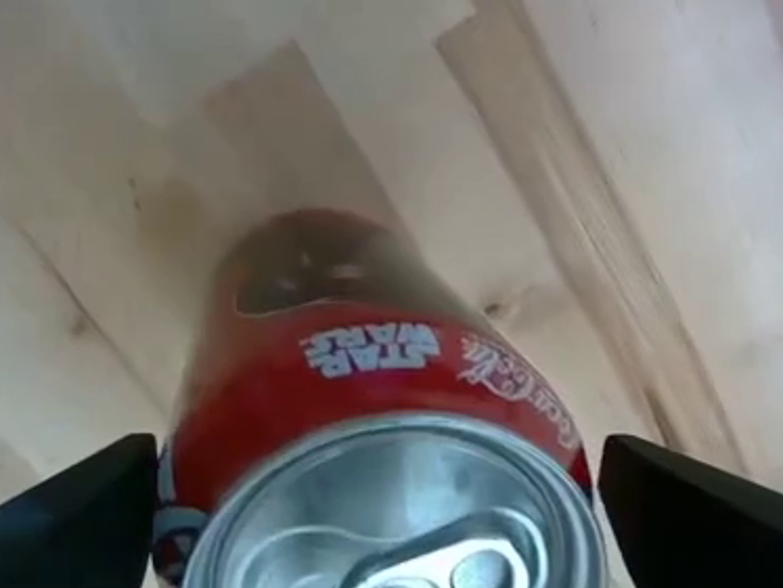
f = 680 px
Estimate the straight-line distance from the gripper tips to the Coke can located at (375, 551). 24 mm
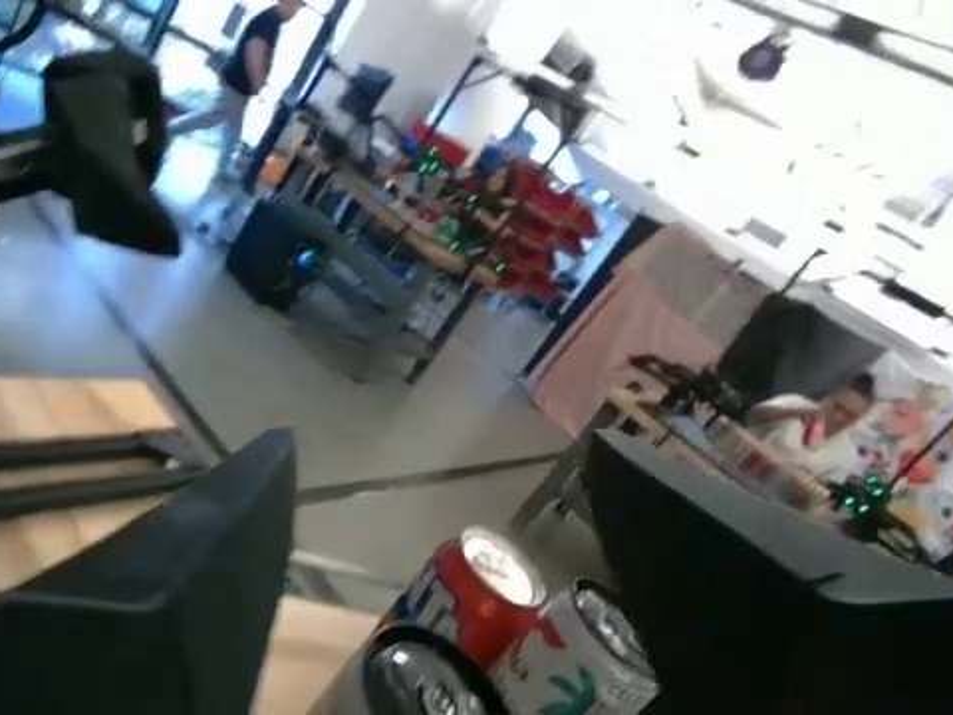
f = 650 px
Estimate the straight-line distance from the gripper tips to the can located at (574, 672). 214 mm
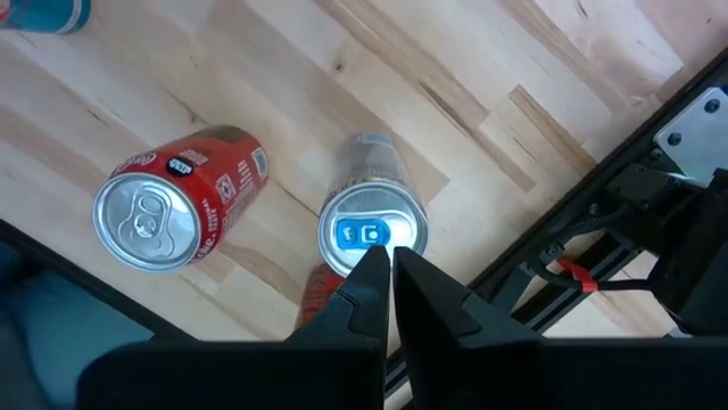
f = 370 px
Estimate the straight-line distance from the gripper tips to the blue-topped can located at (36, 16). 272 mm
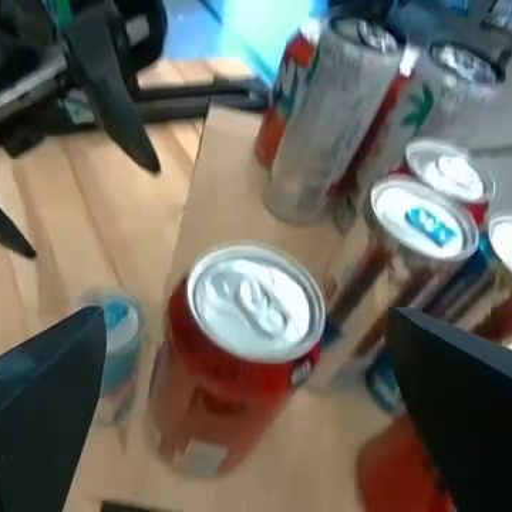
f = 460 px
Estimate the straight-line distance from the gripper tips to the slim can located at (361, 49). 238 mm
